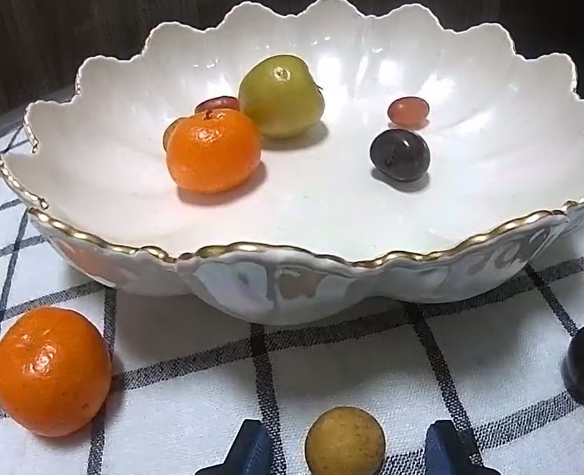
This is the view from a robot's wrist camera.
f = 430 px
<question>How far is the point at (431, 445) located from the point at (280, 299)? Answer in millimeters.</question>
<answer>58 millimeters</answer>
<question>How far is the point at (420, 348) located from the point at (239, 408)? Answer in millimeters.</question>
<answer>65 millimeters</answer>
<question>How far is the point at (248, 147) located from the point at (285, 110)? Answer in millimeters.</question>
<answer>37 millimeters</answer>
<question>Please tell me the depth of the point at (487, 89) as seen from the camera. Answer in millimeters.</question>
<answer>238 millimeters</answer>
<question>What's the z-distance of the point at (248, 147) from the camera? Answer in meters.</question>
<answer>0.198 meters</answer>
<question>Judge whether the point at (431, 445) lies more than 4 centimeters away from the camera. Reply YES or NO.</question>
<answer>YES</answer>
